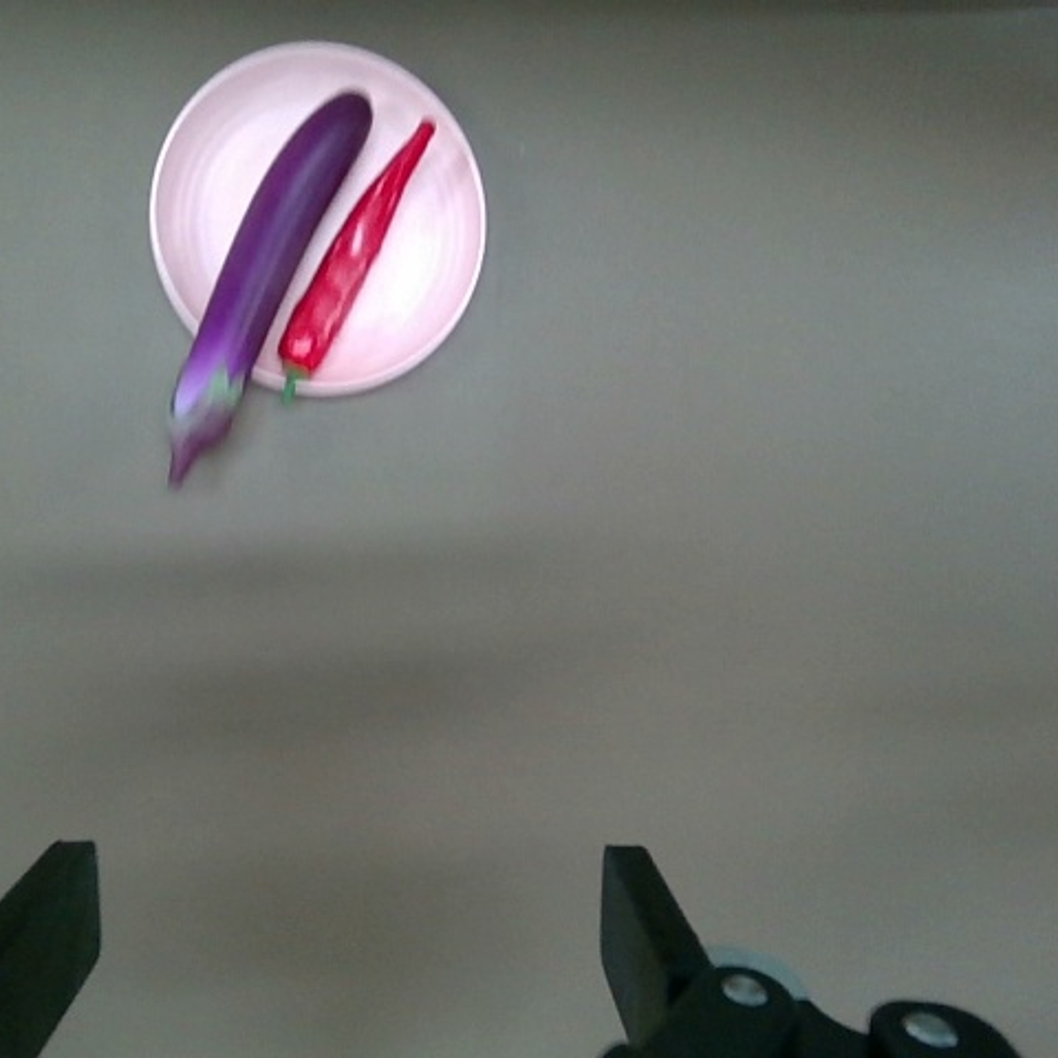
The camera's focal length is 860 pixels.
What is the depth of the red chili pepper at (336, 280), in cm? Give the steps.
Real size ≈ 16.2 cm
Edge pixels: (286, 378), (412, 133)
Size in pixels = √((412 − 286)² + (378 − 133)²) = 276 px
Depth = focal length × real size ÷ size in pixels = 860 × 16.2 ÷ 276 = 50.5 cm
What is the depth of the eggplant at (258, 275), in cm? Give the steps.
Real size ≈ 23.2 cm
Edge pixels: (170, 465), (344, 94)
Size in pixels = √((344 − 170)² + (465 − 94)²) = 410 px
Depth = focal length × real size ÷ size in pixels = 860 × 23.2 ÷ 410 = 48.7 cm
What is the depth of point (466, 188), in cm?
51.2
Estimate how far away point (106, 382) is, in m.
0.522
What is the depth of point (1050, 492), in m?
0.599
